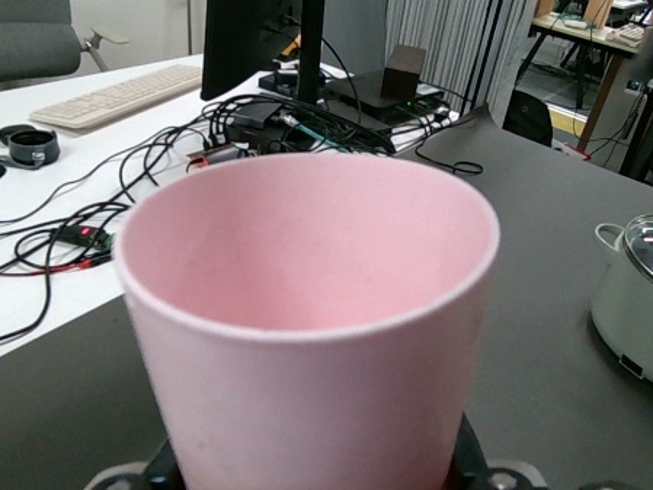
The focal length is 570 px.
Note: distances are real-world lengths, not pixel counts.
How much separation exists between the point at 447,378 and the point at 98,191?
0.916 meters

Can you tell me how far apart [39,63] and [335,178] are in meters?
2.101

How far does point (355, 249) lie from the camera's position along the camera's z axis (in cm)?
14.1

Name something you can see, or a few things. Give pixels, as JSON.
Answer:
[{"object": "cup", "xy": [316, 320]}]

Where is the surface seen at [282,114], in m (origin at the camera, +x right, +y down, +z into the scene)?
(-0.080, -0.245, 1.061)

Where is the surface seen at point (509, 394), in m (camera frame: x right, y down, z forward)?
(0.212, 0.173, 0.640)

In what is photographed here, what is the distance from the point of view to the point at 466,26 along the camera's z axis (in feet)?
7.720

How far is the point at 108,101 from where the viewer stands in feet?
3.830

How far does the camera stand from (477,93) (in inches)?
51.93

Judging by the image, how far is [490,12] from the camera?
1.247m

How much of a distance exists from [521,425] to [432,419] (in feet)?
1.877

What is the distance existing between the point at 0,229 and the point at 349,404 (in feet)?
2.809

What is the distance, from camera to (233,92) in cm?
134.6

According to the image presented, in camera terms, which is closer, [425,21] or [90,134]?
[90,134]

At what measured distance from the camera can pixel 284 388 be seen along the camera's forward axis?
8.1 cm

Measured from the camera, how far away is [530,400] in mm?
634

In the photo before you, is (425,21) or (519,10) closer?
(519,10)
